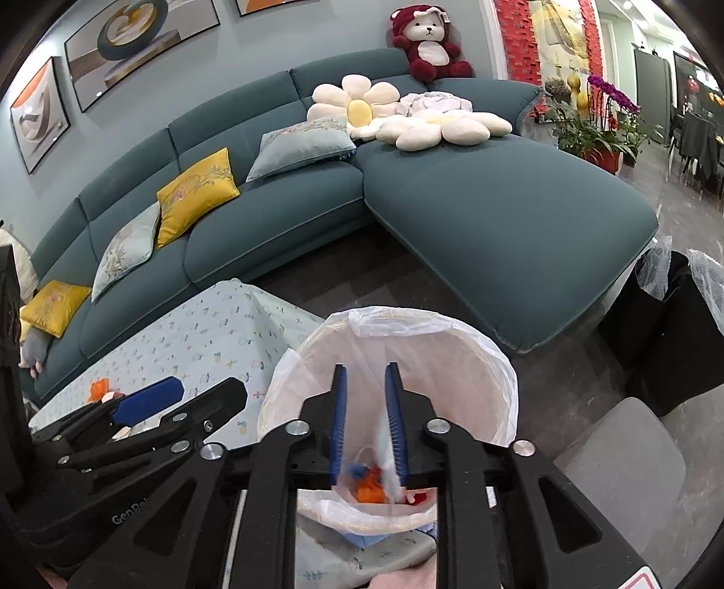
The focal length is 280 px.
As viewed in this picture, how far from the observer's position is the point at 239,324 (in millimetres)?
422

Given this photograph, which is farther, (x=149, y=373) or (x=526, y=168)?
(x=526, y=168)

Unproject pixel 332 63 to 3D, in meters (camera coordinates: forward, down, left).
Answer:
(1.093, -1.300, 0.167)

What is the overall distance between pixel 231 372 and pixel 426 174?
2.189ft

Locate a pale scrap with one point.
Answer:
(387, 448)

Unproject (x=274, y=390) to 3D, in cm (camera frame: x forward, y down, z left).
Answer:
(28.6, 9.3, 9.7)

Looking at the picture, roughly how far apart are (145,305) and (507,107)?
67.52 inches

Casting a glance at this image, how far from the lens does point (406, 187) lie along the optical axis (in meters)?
0.705

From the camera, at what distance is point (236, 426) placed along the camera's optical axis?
0.296 m

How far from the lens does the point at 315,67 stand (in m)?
1.083

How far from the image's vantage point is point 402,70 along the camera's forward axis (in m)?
1.209

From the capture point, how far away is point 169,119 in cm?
100.2

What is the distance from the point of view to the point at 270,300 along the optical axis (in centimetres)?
53.0

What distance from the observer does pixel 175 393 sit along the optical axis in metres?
0.154

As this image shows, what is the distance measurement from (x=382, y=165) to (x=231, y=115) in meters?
0.925

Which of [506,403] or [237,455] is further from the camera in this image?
[506,403]

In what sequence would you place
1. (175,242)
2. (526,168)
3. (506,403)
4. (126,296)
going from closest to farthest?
(506,403)
(526,168)
(126,296)
(175,242)

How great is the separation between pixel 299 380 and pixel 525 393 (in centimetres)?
62.6
